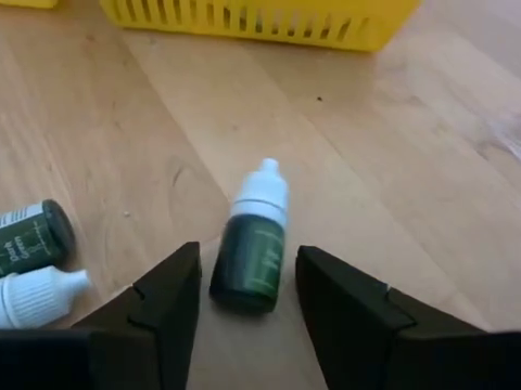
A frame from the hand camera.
**Question:** how far ahead of the gripper tips is the yellow basket @ (354, 25) along its axis
Measure in meters. Digits only.
**Answer:** 0.060

**Question:** Give me the in-plane correction for aiming the gripper at the green label @ (13, 247). Measure in meters. Digits only. Use signs: + is right and down.
**Answer:** [-0.065, -0.009]

**Question:** How far should the hand move laterally to line up with the white cap @ (28, 298)? Measure in meters. Digits only. Use signs: + is right.
**Answer:** -0.058

